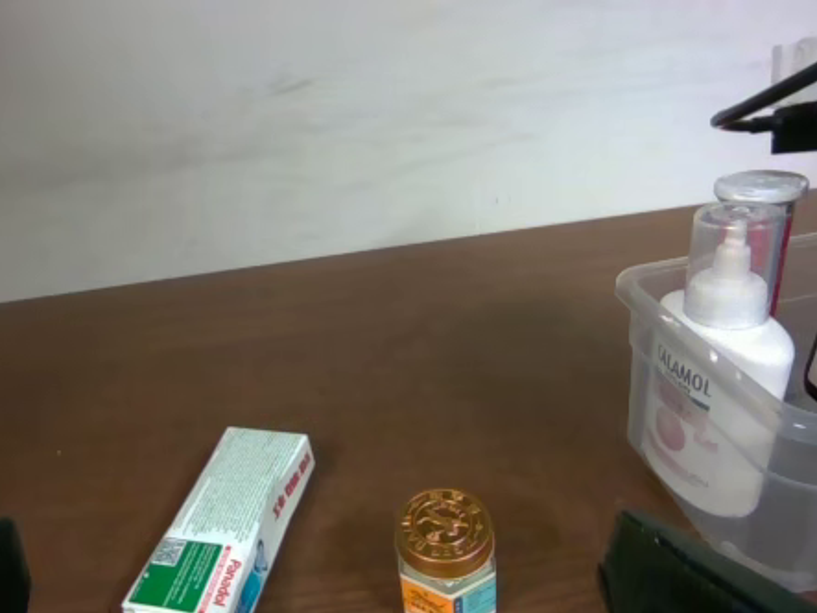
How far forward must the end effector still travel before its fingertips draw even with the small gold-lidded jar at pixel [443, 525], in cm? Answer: Estimated 11.2 cm.
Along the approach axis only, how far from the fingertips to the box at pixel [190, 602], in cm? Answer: 10.5 cm along the approach axis.
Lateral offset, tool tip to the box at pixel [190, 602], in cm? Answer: 5.5 cm left.
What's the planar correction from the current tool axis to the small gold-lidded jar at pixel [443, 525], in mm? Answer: Go 49 mm right and 103 mm down.
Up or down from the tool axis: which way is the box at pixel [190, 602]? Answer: It's down.
